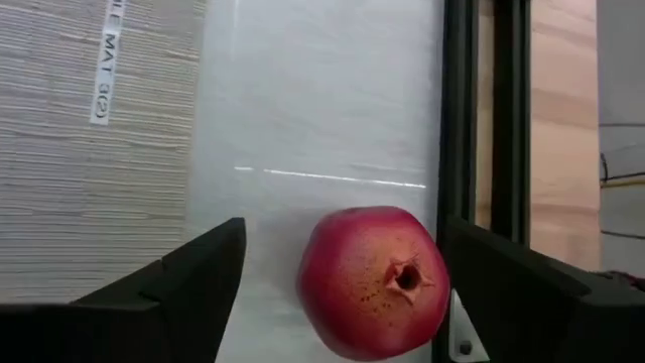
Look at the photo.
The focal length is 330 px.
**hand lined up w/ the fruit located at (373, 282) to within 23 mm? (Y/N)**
N.

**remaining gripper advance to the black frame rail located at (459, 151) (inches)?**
Looks like 5.9 in.

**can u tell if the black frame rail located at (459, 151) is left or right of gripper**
Easy: right.

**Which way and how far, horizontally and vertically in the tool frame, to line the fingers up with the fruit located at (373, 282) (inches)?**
You'd move 0.6 in right and 1.7 in down.

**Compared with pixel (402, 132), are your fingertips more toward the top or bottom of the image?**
The fingertips are closer to the bottom edge than pixel (402, 132).

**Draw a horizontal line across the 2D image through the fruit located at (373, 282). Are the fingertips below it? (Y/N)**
N.

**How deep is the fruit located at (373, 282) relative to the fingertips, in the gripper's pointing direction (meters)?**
0.033 m.

